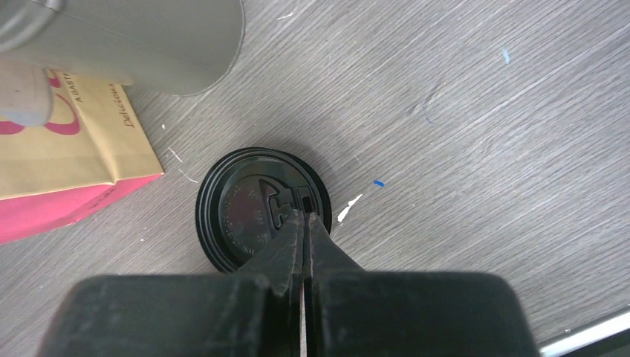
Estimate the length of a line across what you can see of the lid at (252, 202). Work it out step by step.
Real size ~ 9.1 cm
Edge pixels: (197, 226), (317, 176)
Apparent size = sqrt((317 - 197)**2 + (226 - 176)**2) = 130 px
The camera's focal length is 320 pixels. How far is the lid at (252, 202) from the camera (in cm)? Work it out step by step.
Depth = focal length * real size / apparent size = 320 * 9.1 / 130 = 22.4 cm
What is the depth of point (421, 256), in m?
0.231
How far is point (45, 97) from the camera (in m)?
0.195
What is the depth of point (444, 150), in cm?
21.8
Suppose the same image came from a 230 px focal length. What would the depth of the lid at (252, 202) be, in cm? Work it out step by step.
Depth = focal length * real size / apparent size = 230 * 9.1 / 130 = 16.1 cm
